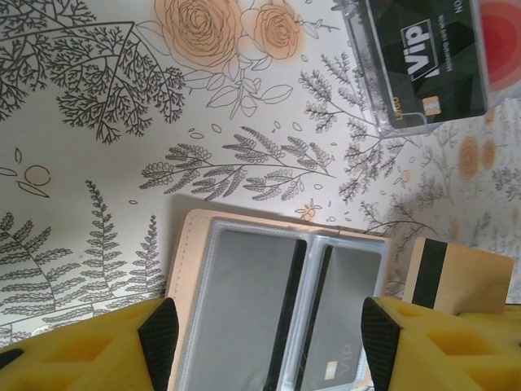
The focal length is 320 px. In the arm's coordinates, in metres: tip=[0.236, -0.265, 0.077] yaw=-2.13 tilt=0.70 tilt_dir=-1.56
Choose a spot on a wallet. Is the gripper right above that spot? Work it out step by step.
Wallet: at (186, 278)
Where the gripper would land: (193, 264)
Error right in the image ≈ -0.003 m
Error up in the image ≈ -0.006 m
Image right, in the arm's axes = (cos(yaw), sin(yaw)) = (cos(-2.13), sin(-2.13)) = (-0.531, -0.848)
Image up, in the arm's axes = (-sin(yaw), cos(yaw)) = (0.848, -0.531)
Move = error right * image right + error up * image up = -0.003 * (-0.531, -0.848) + (-0.006) * (0.848, -0.531) = (-0.003, 0.006) m
New position = tip + move = (0.236, -0.265) + (-0.003, 0.006) = (0.233, -0.259) m
Length of the move = sqrt((-0.003)^2 + 0.006^2) = 0.007 m
Lined up (within 0.02 m)? 0.007 < 0.02, so yes
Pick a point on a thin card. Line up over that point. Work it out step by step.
Thin card: at (472, 278)
Where the gripper would land: (193, 264)
Error right in the image ≈ 0.157 m
Error up in the image ≈ -0.028 m
Image right, in the arm's axes = (cos(yaw), sin(yaw)) = (cos(-2.13), sin(-2.13)) = (-0.531, -0.848)
Image up, in the arm's axes = (-sin(yaw), cos(yaw)) = (0.848, -0.531)
Move = error right * image right + error up * image up = 0.157 * (-0.531, -0.848) + (-0.028) * (0.848, -0.531) = (-0.107, -0.118) m
New position = tip + move = (0.236, -0.265) + (-0.107, -0.118) = (0.129, -0.383) m
Length of the move = sqrt((-0.107)^2 + (-0.118)^2) = 0.159 m
Lined up already (within 0.02 m)? 0.159 >= 0.02, so no
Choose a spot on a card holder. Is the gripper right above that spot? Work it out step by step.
Card holder: at (399, 127)
Where the gripper would land: (193, 264)
Error right in the image ≈ 0.144 m
Error up in the image ≈ 0.066 m
Image right, in the arm's axes = (cos(yaw), sin(yaw)) = (cos(-2.13), sin(-2.13)) = (-0.531, -0.848)
Image up, in the arm's axes = (-sin(yaw), cos(yaw)) = (0.848, -0.531)
Move = error right * image right + error up * image up = 0.144 * (-0.531, -0.848) + 0.066 * (0.848, -0.531) = (-0.020, -0.157) m
New position = tip + move = (0.236, -0.265) + (-0.020, -0.157) = (0.216, -0.422) m
Length of the move = sqrt((-0.020)^2 + (-0.157)^2) = 0.158 m
Lined up (within 0.02 m)? 0.158 >= 0.02, so no
